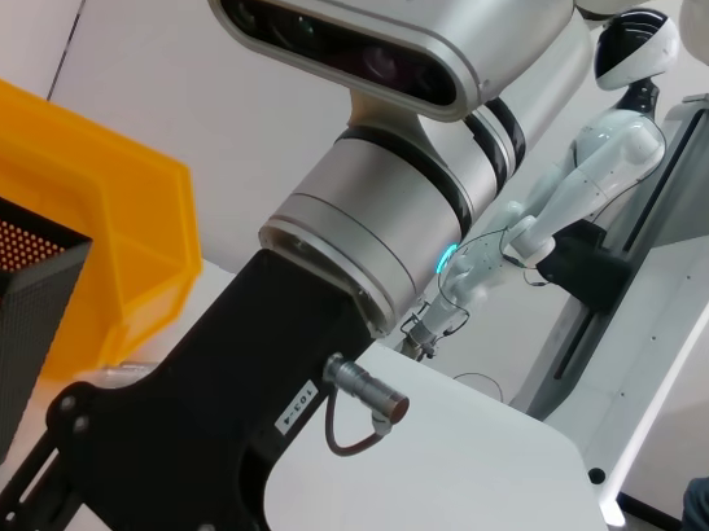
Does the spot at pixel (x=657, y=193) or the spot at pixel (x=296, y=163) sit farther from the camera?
spot at pixel (x=657, y=193)
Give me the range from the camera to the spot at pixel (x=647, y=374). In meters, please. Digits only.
1.93
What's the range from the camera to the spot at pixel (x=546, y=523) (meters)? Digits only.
0.54
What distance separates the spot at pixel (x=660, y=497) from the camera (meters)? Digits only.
2.83
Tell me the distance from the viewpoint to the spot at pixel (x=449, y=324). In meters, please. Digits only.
1.97
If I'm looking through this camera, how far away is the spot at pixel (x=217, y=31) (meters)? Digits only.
0.76
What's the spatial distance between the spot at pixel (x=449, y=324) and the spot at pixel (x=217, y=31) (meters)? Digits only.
1.32
